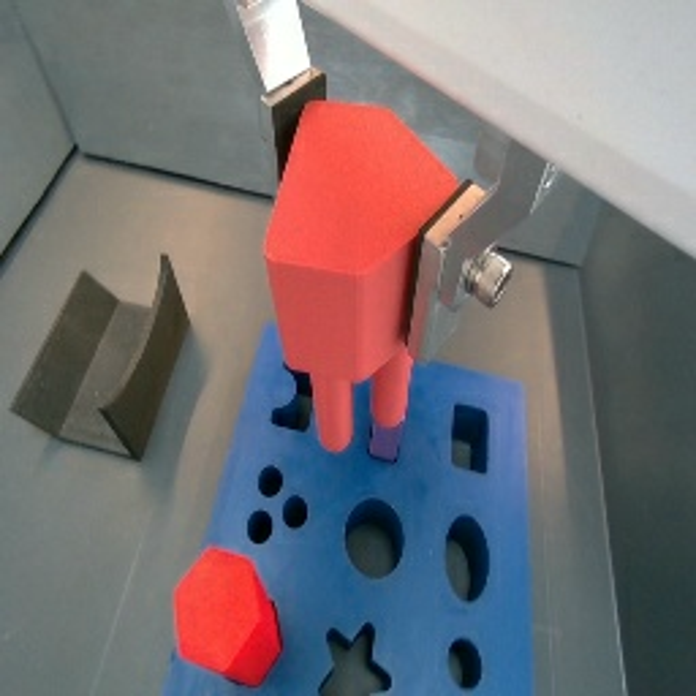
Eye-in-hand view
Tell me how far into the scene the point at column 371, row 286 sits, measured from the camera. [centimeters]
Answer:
about 11.2 centimeters
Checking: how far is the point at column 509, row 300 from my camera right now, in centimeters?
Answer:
about 46.3 centimeters
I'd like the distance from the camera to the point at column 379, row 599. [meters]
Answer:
about 0.287 meters
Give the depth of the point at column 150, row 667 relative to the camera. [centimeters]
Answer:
about 31.0 centimeters
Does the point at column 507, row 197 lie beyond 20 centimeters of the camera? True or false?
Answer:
false
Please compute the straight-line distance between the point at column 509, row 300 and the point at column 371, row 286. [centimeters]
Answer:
about 39.4 centimeters
